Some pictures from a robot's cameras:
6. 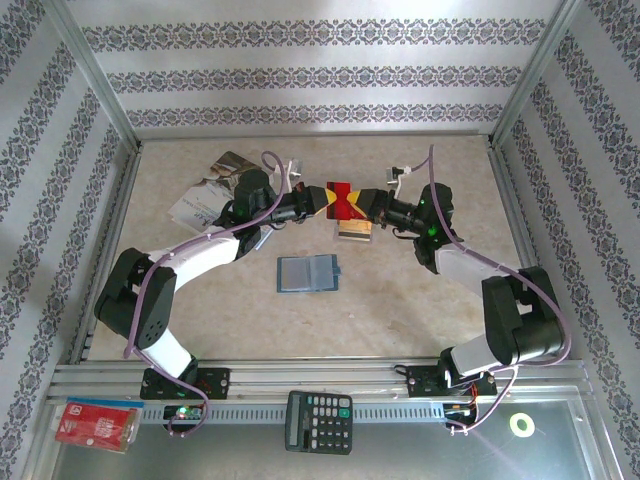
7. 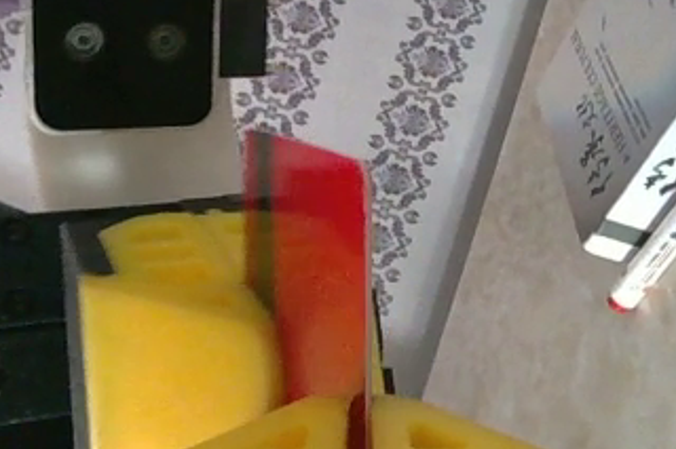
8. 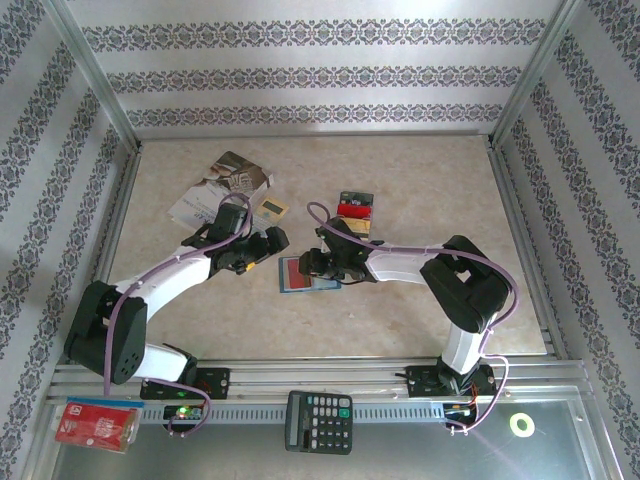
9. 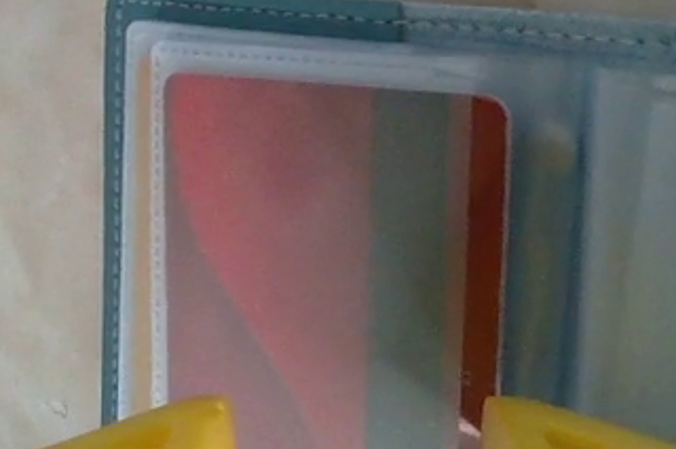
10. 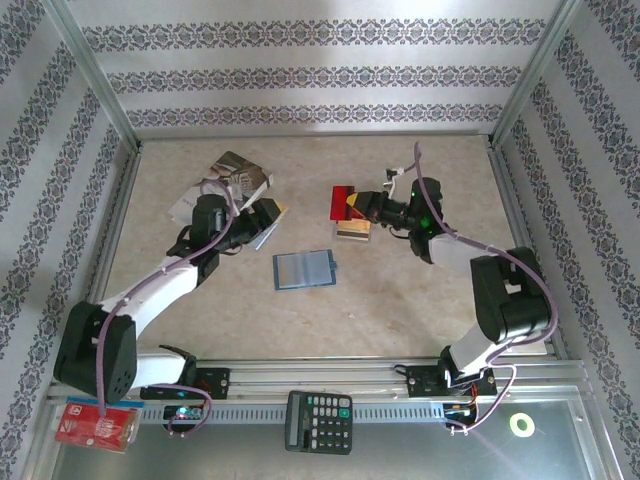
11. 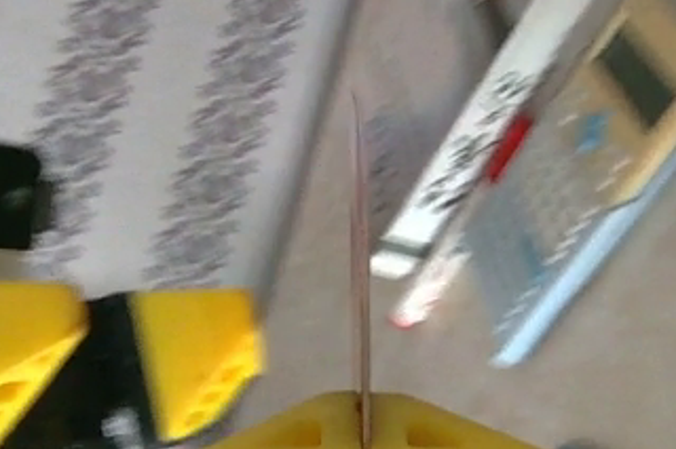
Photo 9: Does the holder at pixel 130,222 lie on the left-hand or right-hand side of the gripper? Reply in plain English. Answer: Hmm, left.
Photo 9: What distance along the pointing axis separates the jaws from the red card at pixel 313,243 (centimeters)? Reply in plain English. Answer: I'd say 2.9 cm.
